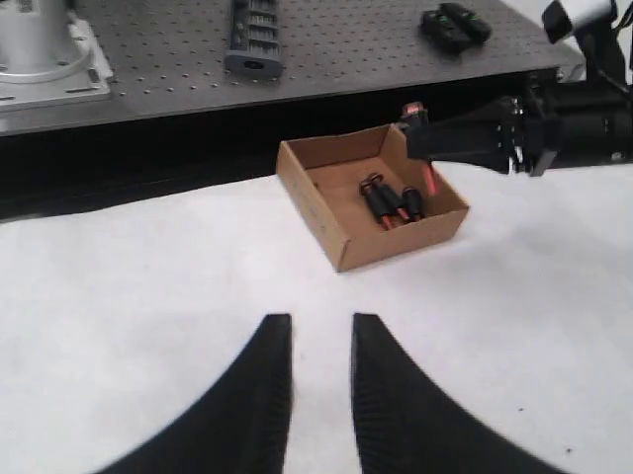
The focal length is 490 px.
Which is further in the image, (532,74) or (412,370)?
(532,74)

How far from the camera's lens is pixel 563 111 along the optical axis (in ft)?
1.069

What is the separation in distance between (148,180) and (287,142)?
0.515ft

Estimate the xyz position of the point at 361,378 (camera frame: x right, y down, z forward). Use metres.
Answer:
(0.009, 0.033, 0.101)

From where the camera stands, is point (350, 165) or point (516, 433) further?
point (350, 165)

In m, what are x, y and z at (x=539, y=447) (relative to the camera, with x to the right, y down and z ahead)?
(0.176, 0.184, 0.390)

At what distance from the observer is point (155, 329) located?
0.401 metres

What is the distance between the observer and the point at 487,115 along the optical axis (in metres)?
0.349

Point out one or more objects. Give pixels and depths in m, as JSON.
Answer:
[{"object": "box", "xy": [346, 242], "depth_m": 0.442}]

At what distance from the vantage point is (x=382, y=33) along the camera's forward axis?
73.6cm

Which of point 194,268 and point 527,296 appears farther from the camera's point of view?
point 527,296

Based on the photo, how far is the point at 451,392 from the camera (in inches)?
16.10

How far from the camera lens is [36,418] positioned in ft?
1.119

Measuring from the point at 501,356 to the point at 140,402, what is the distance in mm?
306

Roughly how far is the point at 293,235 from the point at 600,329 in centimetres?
31.6

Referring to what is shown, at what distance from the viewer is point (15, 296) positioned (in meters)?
0.398

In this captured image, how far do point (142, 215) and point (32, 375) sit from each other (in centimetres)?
17.2

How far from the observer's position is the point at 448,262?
51.1 centimetres
